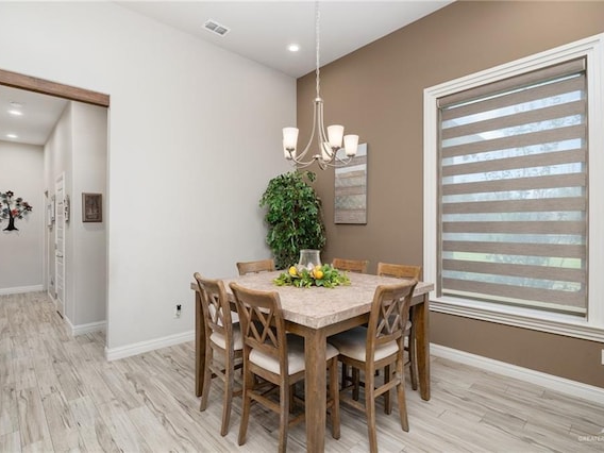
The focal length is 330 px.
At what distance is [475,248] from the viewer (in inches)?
123

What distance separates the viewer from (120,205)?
3252mm

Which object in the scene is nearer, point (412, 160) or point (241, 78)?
point (412, 160)

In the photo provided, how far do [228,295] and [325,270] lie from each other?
0.73 meters

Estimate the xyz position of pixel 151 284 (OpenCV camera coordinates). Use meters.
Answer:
(-1.60, 0.62, 3.49)

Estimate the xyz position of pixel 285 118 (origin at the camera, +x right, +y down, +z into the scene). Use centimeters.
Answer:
(-24, -155, 474)

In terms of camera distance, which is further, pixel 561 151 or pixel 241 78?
pixel 241 78

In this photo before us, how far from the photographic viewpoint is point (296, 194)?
4109 millimetres

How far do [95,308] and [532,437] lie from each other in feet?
14.9

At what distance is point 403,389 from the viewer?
2077 mm

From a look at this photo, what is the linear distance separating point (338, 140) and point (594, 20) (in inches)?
82.1

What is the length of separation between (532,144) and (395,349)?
2.10 metres

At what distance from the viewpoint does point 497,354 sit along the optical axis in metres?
2.93

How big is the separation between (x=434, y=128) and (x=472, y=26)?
940 millimetres

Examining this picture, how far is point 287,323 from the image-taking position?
182 centimetres

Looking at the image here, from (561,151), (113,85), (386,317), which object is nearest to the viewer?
(386,317)

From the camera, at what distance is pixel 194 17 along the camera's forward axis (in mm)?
3429

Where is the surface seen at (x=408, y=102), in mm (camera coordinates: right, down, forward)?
(1151, -1335, 3566)

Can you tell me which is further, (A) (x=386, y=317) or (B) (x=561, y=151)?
(B) (x=561, y=151)

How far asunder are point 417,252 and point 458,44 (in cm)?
207

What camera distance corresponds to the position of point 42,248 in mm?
6590

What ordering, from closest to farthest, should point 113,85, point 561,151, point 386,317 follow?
point 386,317 → point 561,151 → point 113,85

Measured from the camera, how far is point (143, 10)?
329 centimetres
